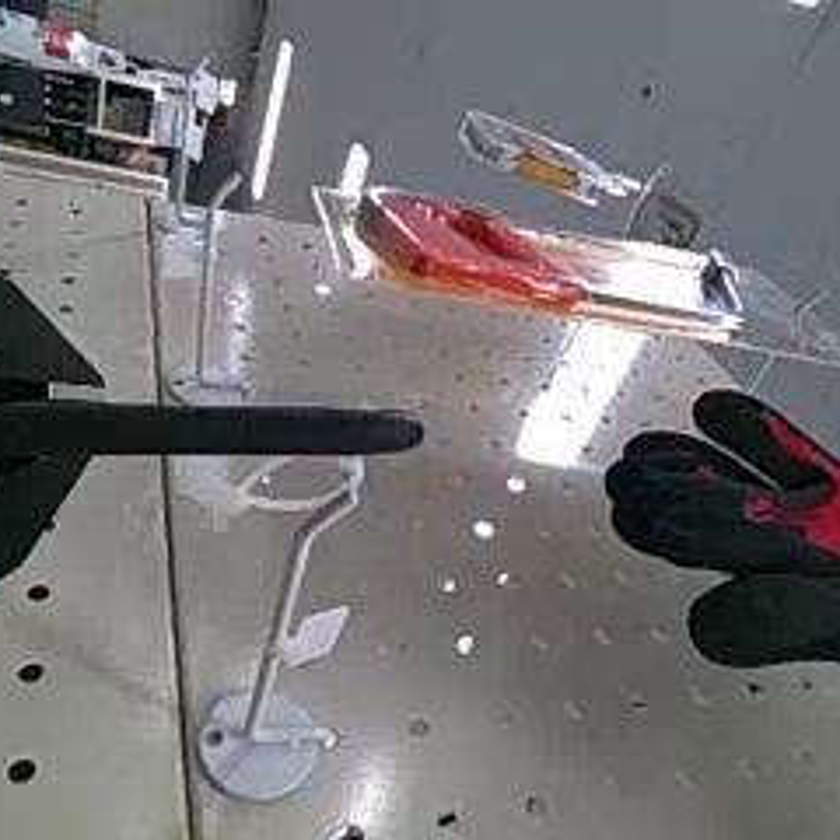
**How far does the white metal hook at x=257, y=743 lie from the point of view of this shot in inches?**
8.3 in.

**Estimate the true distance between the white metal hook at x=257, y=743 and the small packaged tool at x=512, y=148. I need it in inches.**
15.2 in.

